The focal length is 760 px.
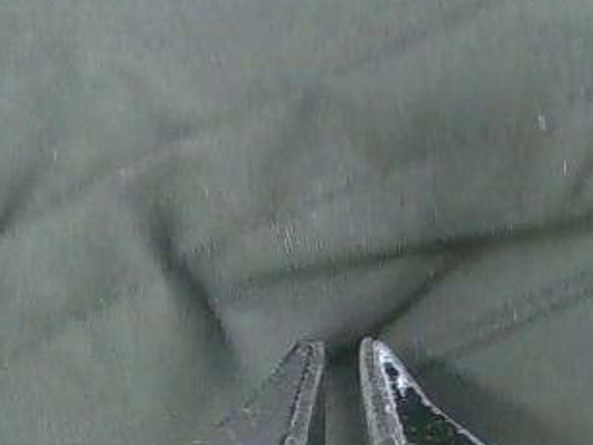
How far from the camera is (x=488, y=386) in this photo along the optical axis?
0.157 metres

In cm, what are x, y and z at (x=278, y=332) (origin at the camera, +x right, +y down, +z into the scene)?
(-0.4, 2.4, 16.5)

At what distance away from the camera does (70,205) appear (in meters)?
0.175

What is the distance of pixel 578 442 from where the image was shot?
15.1 centimetres

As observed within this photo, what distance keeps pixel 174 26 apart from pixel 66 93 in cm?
3.0

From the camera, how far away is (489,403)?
0.156m

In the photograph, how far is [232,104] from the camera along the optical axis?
0.171 metres

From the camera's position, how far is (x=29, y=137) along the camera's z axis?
0.183 m

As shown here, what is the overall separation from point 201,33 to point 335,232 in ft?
0.187

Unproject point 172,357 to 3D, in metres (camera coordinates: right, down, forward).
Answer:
(-0.027, 0.030, 0.167)

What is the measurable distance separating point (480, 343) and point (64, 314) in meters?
0.092

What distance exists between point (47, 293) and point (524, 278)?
10.4cm

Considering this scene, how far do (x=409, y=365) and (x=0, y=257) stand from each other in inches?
3.70

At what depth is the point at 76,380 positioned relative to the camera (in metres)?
0.170

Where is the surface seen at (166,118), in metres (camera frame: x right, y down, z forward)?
(-0.029, -0.023, 0.174)

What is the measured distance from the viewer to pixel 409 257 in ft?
0.519

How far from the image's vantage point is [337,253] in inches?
6.20
